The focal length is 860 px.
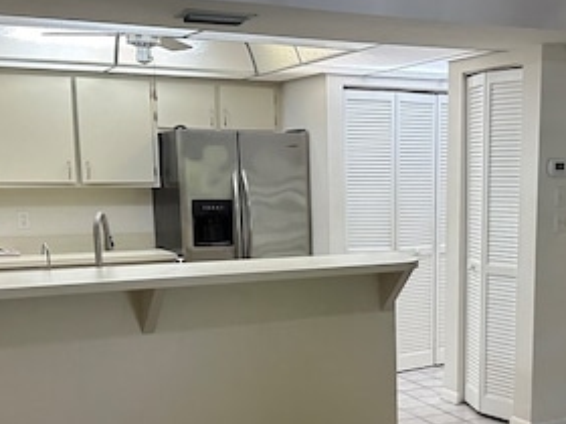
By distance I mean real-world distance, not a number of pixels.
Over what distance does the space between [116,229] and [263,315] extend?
2.64 meters

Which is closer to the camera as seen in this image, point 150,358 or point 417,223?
point 150,358

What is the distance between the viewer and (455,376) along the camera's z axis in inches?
205

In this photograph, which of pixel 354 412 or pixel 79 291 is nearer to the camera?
pixel 79 291

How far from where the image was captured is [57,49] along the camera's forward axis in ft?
18.2

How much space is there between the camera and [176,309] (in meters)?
3.88

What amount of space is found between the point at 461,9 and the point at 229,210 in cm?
270

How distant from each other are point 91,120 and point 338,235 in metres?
1.77

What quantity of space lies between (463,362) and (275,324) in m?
1.60

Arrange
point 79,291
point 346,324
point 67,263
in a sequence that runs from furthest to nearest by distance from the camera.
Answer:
point 67,263 > point 346,324 > point 79,291

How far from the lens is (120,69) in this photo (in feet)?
19.2

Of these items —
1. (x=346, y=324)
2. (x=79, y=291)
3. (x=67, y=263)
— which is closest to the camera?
(x=79, y=291)

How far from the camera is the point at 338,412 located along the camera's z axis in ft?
13.8

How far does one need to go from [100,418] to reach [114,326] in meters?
0.41

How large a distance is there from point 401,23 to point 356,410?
6.15ft

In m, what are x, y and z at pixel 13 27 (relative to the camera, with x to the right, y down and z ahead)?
(-1.33, -0.91, 4.77)

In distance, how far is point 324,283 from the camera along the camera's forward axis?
4.13 m

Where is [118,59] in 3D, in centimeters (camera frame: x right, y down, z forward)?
(-96, -90, 557)

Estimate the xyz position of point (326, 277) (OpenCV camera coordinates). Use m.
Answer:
(0.20, 0.31, 4.05)

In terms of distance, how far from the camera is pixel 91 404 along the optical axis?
377 centimetres

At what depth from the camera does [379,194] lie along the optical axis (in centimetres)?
595

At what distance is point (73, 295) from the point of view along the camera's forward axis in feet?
12.2

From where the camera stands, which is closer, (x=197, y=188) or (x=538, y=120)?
(x=538, y=120)
